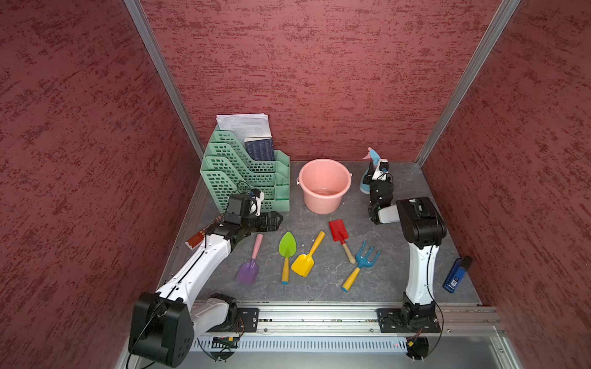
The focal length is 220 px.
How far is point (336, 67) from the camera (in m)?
0.867
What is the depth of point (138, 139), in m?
0.760
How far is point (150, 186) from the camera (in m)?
0.815
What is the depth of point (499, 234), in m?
0.763
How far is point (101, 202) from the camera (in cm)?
61.8
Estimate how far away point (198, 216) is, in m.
1.041
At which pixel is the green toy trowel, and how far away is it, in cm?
(287, 243), 92.7 cm
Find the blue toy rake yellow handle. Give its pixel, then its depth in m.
(362, 262), 0.886 m
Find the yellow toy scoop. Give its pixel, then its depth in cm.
(302, 265), 86.9 cm
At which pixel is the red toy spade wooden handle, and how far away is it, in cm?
(340, 233), 96.2 cm
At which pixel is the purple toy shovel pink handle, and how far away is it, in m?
(246, 273), 0.850 m
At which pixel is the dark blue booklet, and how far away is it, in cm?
(260, 150), 110.0 cm
